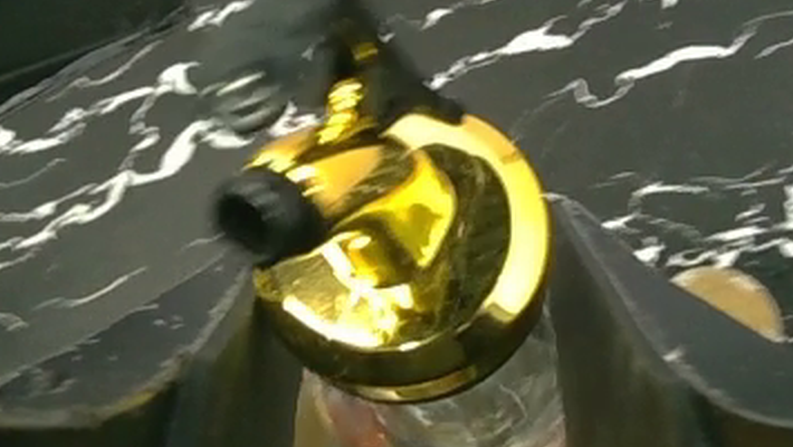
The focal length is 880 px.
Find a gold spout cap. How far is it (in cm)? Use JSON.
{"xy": [418, 291], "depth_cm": 10.7}
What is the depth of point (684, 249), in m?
0.36
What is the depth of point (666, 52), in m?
0.41
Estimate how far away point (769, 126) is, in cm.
37.9
